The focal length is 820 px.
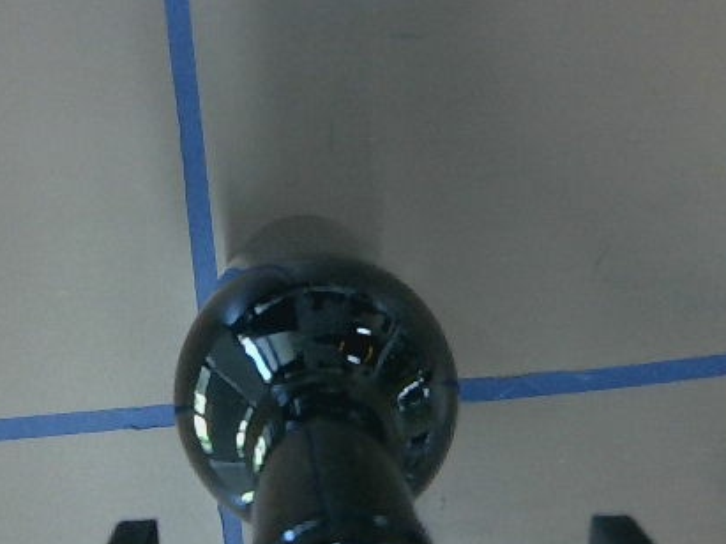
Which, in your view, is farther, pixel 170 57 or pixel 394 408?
pixel 170 57

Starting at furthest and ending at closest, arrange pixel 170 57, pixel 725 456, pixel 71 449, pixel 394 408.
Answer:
pixel 725 456 > pixel 71 449 > pixel 170 57 > pixel 394 408

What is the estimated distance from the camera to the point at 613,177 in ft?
1.17

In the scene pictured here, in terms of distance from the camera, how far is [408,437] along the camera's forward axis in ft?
0.63

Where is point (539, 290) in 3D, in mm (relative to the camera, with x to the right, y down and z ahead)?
(77, 8, 363)

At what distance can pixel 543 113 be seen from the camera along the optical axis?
0.35 metres

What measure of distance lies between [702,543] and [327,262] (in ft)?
0.91

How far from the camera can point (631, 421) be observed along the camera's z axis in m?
0.38

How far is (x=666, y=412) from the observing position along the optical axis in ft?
1.24

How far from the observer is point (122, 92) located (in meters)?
0.33

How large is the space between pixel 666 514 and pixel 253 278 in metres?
0.27

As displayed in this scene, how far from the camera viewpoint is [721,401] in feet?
1.24

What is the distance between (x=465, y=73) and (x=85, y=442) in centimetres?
22.9

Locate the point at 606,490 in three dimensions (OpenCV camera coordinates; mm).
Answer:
(110, 99, 381)

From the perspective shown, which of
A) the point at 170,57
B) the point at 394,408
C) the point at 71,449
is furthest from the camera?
the point at 71,449

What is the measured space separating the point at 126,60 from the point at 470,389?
204mm

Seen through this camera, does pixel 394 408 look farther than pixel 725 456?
No

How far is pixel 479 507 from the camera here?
376 mm

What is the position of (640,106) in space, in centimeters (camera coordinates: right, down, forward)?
(11.8, -7.0, 35.4)

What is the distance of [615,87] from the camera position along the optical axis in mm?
352

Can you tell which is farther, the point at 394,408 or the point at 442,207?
the point at 442,207

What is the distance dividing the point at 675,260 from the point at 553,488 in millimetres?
115

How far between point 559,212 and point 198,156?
6.15 inches
